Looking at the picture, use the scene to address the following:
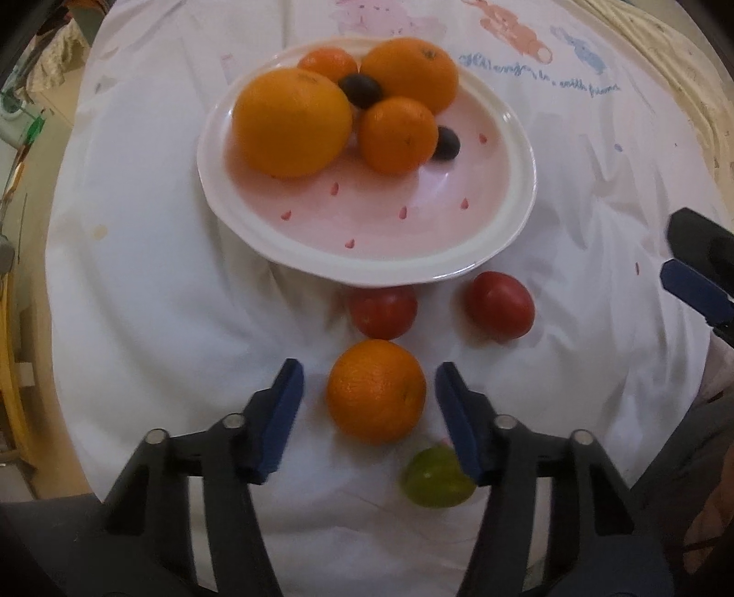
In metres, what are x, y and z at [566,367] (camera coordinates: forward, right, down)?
(0.127, 0.111, 0.041)

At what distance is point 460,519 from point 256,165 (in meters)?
0.209

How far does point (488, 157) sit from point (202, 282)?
0.181 meters

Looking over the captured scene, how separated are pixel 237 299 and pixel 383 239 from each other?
0.077m

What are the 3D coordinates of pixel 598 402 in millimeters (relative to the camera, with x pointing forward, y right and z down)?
(118, 137, 64)

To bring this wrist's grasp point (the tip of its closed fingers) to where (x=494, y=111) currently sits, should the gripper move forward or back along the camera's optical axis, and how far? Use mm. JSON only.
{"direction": "forward", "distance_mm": 21}

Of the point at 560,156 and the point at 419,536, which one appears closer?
the point at 419,536

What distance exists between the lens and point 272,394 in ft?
0.294

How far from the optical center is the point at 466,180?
6.08 inches

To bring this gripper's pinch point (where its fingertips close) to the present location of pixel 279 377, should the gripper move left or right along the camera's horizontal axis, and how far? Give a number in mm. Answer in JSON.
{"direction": "left", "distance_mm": 34}

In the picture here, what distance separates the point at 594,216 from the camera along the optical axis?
159mm

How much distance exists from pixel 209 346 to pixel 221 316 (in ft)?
0.052

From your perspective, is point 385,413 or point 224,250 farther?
point 224,250

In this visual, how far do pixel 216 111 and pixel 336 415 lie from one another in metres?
0.176

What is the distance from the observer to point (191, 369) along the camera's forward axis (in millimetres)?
112

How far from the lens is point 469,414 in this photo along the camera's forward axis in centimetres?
8.0

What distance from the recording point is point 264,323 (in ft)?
0.412

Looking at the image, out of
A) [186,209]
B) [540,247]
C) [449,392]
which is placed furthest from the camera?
[540,247]

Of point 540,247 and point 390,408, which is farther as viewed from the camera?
point 540,247

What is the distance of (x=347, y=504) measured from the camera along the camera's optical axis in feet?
0.351

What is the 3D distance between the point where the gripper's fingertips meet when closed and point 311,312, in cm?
3.8

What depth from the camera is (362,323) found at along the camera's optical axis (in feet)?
0.395

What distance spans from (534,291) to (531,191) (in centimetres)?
5.8

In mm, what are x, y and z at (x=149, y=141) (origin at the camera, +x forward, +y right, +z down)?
(120, -141, -98)

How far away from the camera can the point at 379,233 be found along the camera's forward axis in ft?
0.464

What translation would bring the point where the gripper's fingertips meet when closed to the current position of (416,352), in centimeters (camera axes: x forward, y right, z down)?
(0.4, 2.3, -0.7)

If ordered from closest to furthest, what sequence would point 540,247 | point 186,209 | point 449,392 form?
point 449,392, point 186,209, point 540,247
